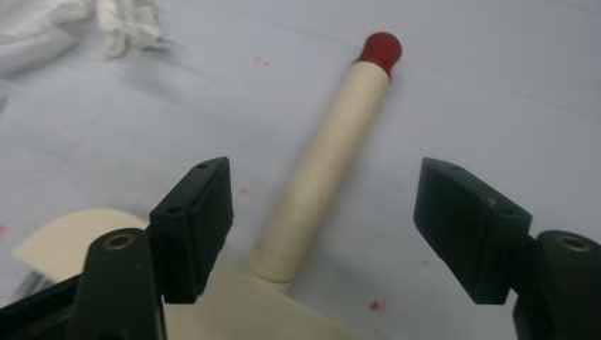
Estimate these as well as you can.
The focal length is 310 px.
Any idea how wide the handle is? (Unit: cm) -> 2.4 centimetres
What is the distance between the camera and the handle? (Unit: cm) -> 15.3 centimetres
